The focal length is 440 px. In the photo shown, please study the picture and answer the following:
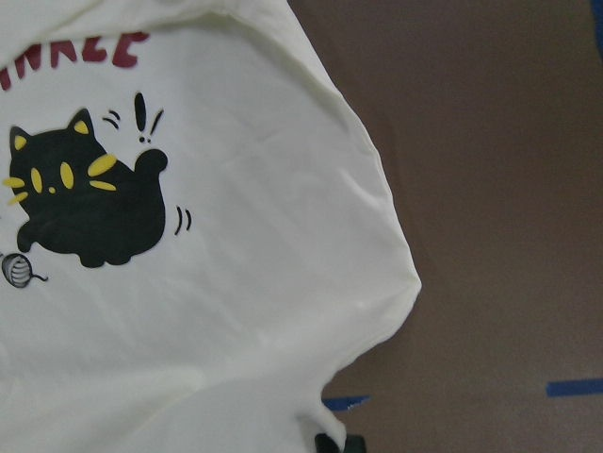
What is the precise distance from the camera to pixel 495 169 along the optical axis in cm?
27.8

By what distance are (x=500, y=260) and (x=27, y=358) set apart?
1.170ft

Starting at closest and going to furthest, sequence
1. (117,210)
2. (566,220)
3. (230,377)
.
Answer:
(566,220) → (230,377) → (117,210)

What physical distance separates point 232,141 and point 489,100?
0.569ft

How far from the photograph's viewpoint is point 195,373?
12.42 inches

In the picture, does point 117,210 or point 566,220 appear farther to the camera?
point 117,210

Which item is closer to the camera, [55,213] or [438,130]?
[438,130]

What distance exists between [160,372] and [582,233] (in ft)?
0.989

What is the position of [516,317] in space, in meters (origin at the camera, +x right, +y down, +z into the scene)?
(0.141, 0.061, 0.286)

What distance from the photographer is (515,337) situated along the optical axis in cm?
28.8

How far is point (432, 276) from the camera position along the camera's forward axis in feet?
0.968

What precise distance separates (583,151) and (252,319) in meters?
0.239

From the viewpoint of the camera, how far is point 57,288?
33.5 cm

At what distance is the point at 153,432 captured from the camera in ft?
1.029

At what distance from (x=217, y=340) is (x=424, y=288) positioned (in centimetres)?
15.1

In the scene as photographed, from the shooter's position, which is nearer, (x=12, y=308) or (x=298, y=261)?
(x=298, y=261)

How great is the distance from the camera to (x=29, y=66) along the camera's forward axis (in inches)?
13.51

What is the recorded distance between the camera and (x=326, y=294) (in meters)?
0.305

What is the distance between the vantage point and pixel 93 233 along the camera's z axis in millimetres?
334

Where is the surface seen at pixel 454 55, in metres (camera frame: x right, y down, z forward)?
(0.096, -0.107, 0.275)

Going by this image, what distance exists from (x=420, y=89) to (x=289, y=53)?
90mm

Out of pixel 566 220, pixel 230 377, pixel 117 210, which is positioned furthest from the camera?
pixel 117 210

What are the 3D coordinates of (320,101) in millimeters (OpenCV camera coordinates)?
(12, -84, 295)
